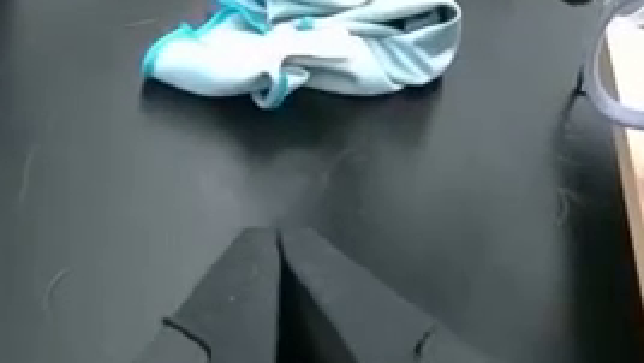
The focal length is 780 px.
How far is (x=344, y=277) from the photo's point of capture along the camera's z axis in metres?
0.088

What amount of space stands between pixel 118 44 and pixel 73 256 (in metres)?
0.177

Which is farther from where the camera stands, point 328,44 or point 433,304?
point 328,44

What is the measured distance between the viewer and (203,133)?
1.281 feet

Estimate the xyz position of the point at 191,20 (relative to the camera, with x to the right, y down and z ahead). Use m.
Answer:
(-0.084, -0.102, 0.484)

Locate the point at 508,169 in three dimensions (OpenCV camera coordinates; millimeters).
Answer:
(91, -7, 411)

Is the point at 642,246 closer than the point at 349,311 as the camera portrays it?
No

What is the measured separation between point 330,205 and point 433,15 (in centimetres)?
15.6

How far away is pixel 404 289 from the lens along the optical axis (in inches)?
13.07

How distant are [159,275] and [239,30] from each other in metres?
0.203

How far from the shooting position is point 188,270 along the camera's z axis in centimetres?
31.6

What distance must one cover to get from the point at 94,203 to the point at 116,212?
1.1 centimetres

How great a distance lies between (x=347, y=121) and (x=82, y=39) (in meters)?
0.164

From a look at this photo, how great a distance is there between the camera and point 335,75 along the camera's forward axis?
1.409 feet

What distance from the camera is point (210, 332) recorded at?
2.83 inches

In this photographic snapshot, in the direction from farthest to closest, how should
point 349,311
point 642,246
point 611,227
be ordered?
point 611,227, point 642,246, point 349,311

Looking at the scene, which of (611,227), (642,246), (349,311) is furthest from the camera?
(611,227)

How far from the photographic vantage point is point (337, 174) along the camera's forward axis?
1.264ft

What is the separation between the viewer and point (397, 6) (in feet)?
1.501

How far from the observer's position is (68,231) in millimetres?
320

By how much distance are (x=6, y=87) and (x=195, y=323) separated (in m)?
0.360

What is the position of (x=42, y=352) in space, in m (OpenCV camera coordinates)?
(-0.100, 0.061, 0.271)
